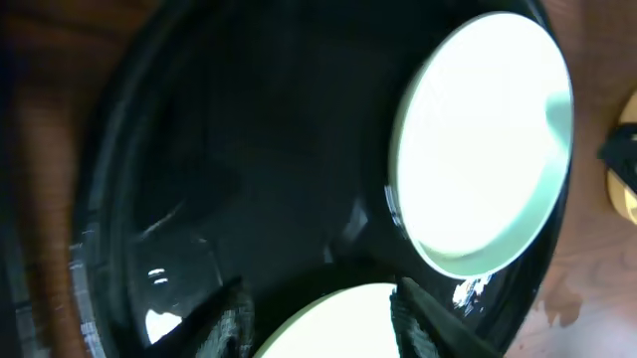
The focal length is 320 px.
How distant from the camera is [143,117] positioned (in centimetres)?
14.0

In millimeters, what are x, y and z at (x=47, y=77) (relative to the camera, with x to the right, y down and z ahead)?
(-107, -40, 125)

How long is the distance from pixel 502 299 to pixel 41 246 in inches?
13.40

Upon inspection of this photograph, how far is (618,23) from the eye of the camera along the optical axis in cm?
32.6

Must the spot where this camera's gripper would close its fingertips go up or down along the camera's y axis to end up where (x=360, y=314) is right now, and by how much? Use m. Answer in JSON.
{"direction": "down", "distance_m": 0.056}

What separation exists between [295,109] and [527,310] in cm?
29.5

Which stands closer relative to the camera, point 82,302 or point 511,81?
point 82,302

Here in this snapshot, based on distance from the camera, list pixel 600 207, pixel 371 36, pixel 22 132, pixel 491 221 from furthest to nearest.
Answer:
pixel 600 207 > pixel 491 221 > pixel 371 36 > pixel 22 132

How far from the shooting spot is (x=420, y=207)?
0.228 m

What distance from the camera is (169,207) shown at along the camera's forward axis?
15.1 cm

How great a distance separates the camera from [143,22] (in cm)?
13.8

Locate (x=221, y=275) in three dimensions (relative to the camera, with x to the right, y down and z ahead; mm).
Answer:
(-52, 51, 169)

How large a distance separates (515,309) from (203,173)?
308 mm

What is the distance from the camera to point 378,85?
0.197m

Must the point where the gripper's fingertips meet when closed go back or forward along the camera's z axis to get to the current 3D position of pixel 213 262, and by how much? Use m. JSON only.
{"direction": "forward", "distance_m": 0.071}

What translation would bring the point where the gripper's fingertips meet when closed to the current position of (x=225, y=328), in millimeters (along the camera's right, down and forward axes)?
(-21, 0, -22)

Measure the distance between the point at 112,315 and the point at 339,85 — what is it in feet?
0.532

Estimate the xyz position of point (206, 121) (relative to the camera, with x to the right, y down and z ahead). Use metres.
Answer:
(-0.054, -0.028, 0.153)

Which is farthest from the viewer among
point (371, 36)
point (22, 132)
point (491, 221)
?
point (491, 221)

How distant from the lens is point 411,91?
0.201 metres

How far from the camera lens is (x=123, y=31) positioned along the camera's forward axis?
0.442 ft

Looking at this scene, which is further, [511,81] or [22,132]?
[511,81]

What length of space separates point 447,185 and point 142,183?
19.6cm

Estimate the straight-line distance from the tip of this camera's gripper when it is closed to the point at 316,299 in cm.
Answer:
11.1

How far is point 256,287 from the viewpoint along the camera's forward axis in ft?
0.592

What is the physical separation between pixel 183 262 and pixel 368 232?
0.113 meters

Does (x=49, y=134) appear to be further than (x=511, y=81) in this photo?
No
